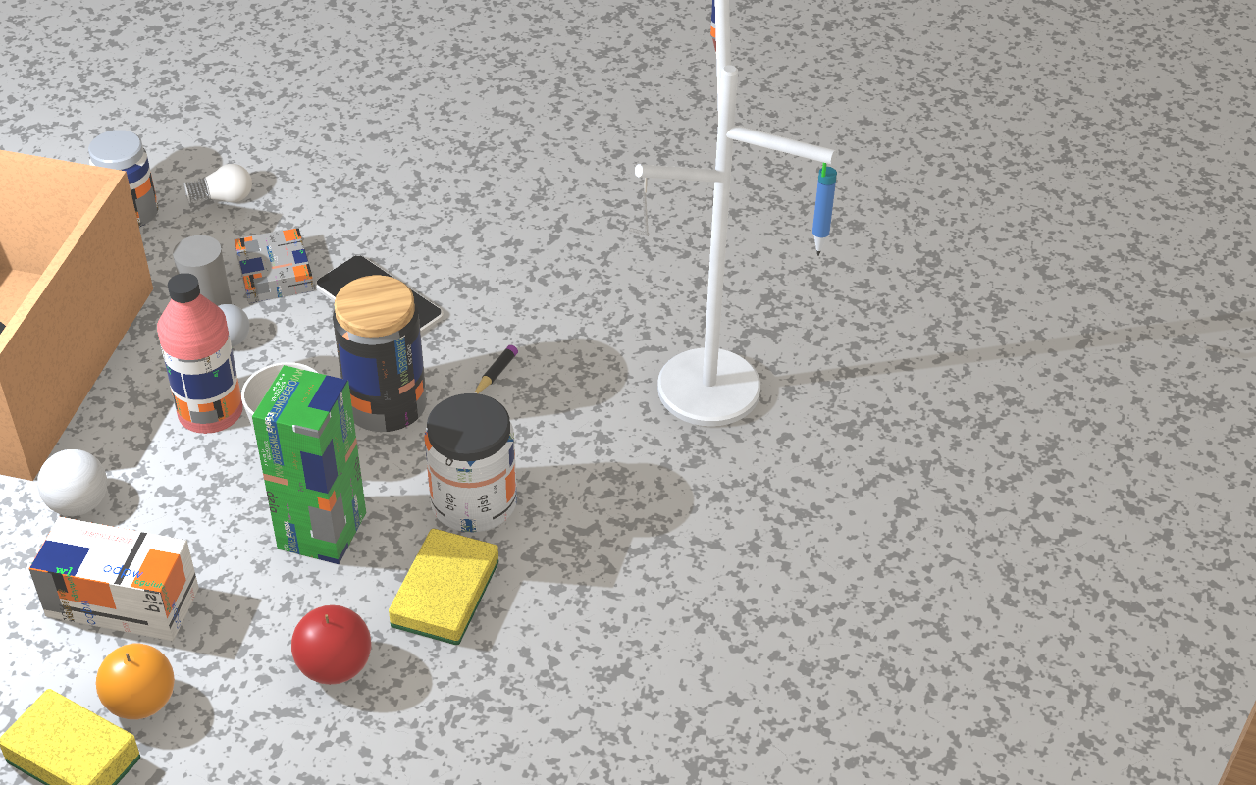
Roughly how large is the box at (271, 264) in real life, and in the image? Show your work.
Real span ≈ 7.4 cm
Edge pixels: (241, 271), (306, 258)
Apparent span = √((306 - 241)² + (271 - 258)²) = 66 px
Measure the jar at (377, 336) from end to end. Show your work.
Real span ≈ 16.6 cm
Edge pixels: (372, 275), (386, 431)
Apparent span = √((386 - 372)² + (431 - 275)²) = 157 px
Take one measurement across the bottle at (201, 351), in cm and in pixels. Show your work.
Real span ≈ 6.8 cm
Edge pixels: (164, 360), (231, 345)
Apparent span = √((231 - 164)² + (360 - 345)²) = 69 px
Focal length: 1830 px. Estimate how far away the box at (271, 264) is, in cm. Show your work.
Depth = focal length × real span / apparent span = 1830 × 7.4 / 66 = 205.2 cm
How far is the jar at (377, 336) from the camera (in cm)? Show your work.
Depth = focal length × real span / apparent span = 1830 × 16.6 / 157 = 193.5 cm
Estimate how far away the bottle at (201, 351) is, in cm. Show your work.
Depth = focal length × real span / apparent span = 1830 × 6.8 / 69 = 180.3 cm
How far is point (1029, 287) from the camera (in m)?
2.095
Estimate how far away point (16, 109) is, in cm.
230.2
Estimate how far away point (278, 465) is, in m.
1.714
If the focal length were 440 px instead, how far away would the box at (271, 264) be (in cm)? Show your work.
Depth = focal length × real span / apparent span = 440 × 7.4 / 66 = 49.3 cm
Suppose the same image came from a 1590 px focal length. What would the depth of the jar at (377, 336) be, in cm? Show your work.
Depth = focal length × real span / apparent span = 1590 × 16.6 / 157 = 168.1 cm
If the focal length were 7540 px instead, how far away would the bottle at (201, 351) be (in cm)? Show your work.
Depth = focal length × real span / apparent span = 7540 × 6.8 / 69 = 743.1 cm
